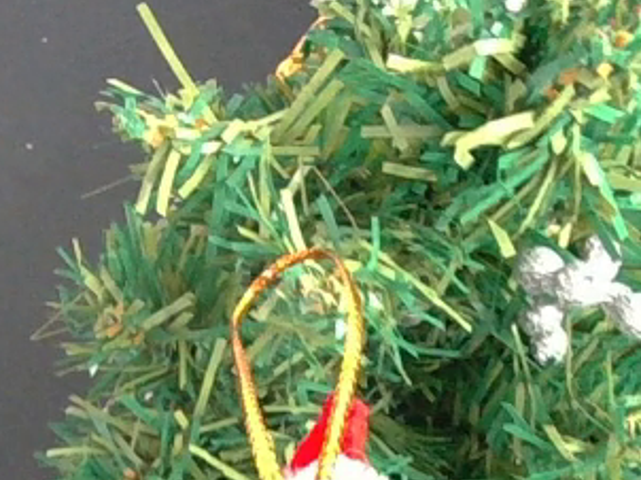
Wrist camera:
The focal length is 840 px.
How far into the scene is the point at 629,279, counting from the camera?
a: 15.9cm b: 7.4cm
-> a
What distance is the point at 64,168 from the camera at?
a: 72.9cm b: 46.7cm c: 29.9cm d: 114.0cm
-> b
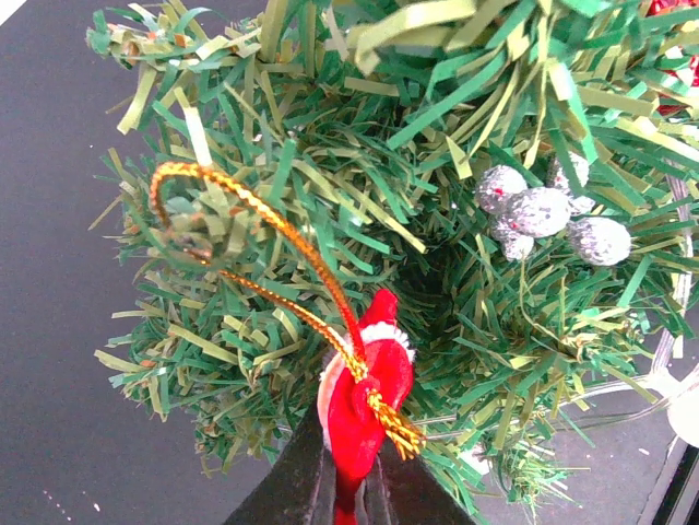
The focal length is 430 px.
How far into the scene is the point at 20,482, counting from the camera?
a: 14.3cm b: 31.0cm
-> b
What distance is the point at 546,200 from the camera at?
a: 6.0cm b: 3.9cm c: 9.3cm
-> a
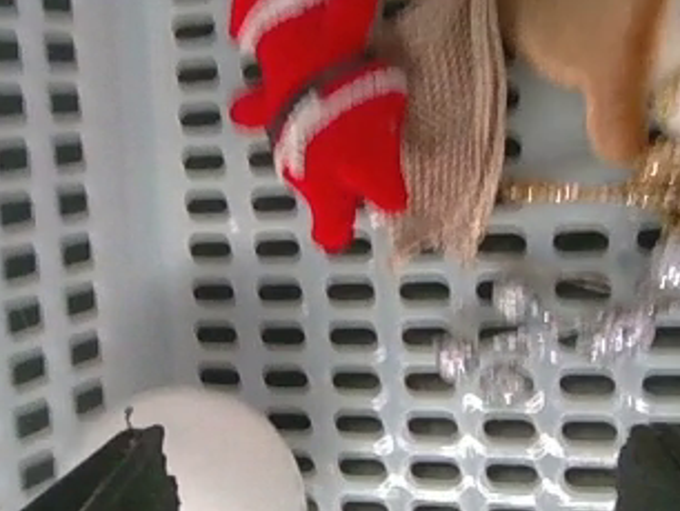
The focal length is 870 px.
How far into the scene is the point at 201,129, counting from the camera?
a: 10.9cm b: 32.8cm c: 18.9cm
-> c
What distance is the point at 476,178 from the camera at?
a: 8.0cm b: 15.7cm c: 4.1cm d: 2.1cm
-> b
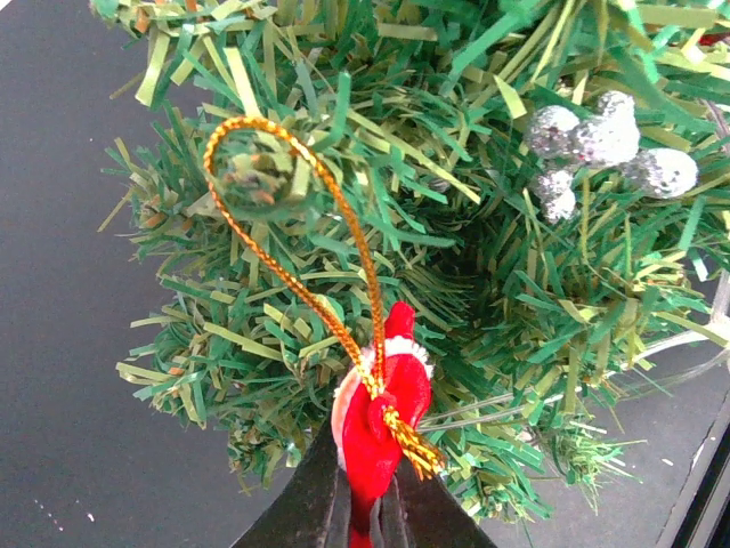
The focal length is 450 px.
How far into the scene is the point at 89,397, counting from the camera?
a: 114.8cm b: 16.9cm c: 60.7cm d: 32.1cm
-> d
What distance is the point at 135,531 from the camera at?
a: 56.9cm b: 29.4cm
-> b
